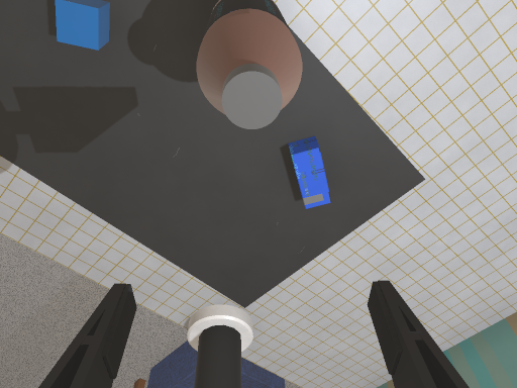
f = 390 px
Q1. Estimate how far from the lens the box at pixel 310,172 is.
(A) 65.7 centimetres
(B) 38.3 centimetres
A1. B

Q2. quick check: the box at pixel 310,172 left or right of the tool tip
(A) right
(B) left
A2. A

Q3. Does the end effector have to travel left to line up with the block at pixel 83,22?
(A) No
(B) Yes
A3. B

Q4. do i go right to grab the spot at 144,17?
(A) No
(B) Yes
A4. A

